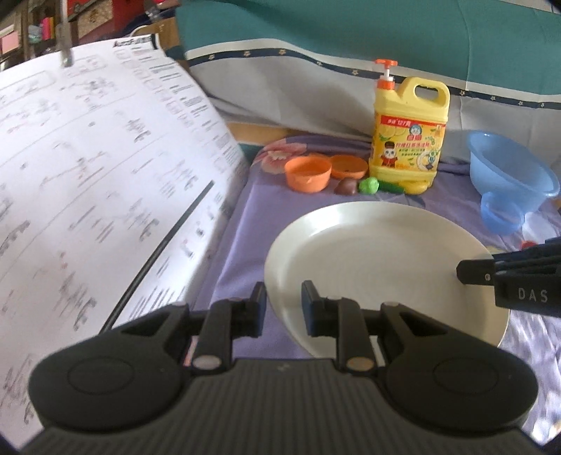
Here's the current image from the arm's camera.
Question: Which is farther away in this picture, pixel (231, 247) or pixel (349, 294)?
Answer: Pixel (231, 247)

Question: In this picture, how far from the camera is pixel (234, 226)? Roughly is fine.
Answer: 432 mm

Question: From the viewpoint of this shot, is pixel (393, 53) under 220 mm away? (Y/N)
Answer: N

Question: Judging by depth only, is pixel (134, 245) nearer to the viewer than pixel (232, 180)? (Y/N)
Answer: Y

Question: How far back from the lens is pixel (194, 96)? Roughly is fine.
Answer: 555 mm

